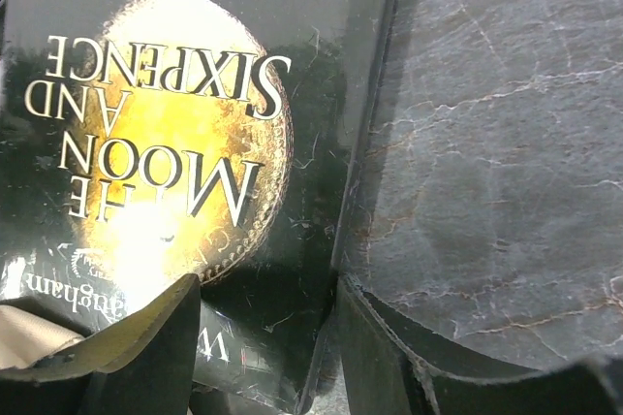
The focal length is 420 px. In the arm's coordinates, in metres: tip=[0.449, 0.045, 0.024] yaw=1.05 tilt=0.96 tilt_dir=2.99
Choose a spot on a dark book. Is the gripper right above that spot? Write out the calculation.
Dark book: pixel (187, 107)
Going straight down, the gripper lands at: (267, 281)
Error right in the image: about -0.027 m
Error up in the image: about 0.063 m
Image right, in the arm's axes = (cos(yaw), sin(yaw)) = (cos(1.05), sin(1.05)) = (0.498, 0.867)
Image up, in the arm's axes = (-sin(yaw), cos(yaw)) = (-0.867, 0.498)
Move = error right * image right + error up * image up = -0.027 * (0.498, 0.867) + 0.063 * (-0.867, 0.498) = (-0.068, 0.008) m
Goal = tip + move = (0.449, 0.045) + (-0.068, 0.008) = (0.381, 0.053) m
Length of the move = sqrt((-0.068)^2 + 0.008^2) = 0.068 m
Lined up (within 0.02 m)? 0.068 >= 0.02, so no
